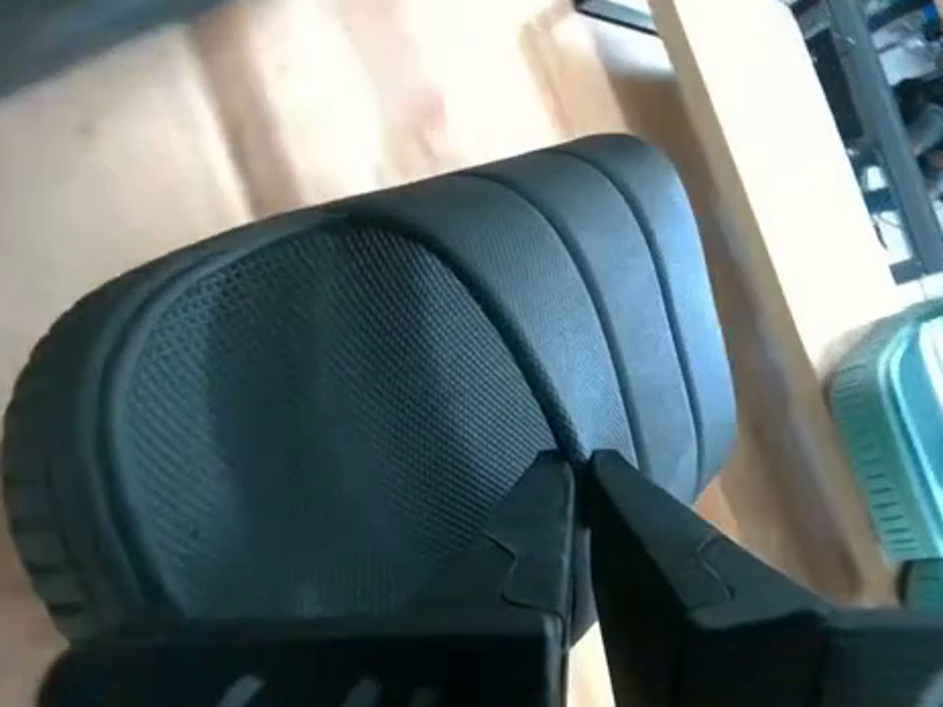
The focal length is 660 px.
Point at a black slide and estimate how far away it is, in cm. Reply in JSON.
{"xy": [295, 397], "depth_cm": 9.7}
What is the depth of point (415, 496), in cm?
10.4
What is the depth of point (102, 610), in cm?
8.0
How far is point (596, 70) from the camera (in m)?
0.316
